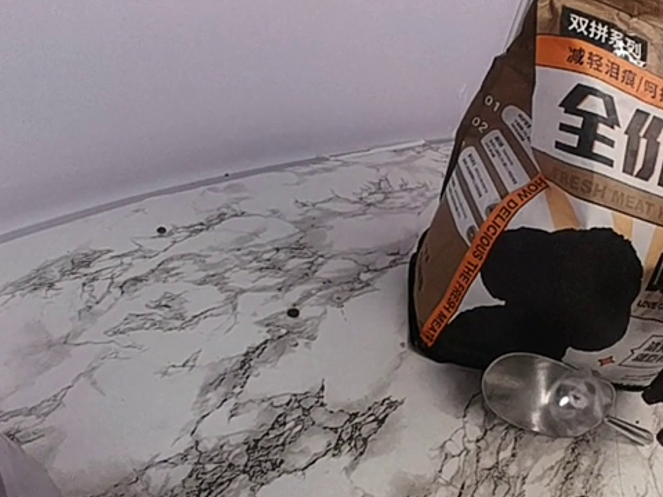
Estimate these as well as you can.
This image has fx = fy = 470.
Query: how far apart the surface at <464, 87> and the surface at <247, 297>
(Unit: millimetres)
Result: Approximately 597 millimetres.
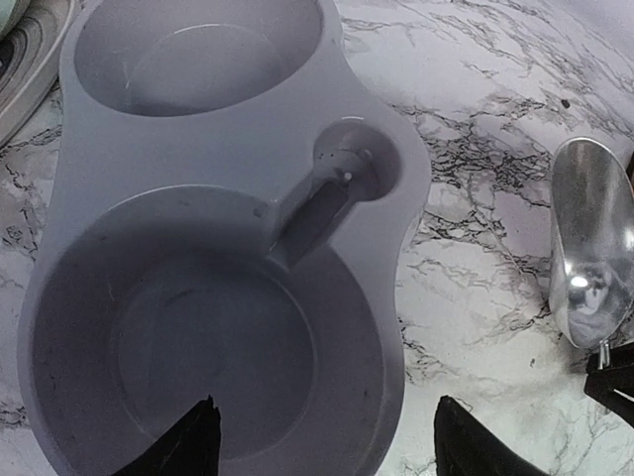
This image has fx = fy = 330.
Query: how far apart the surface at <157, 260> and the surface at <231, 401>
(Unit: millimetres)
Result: Approximately 68 millimetres.
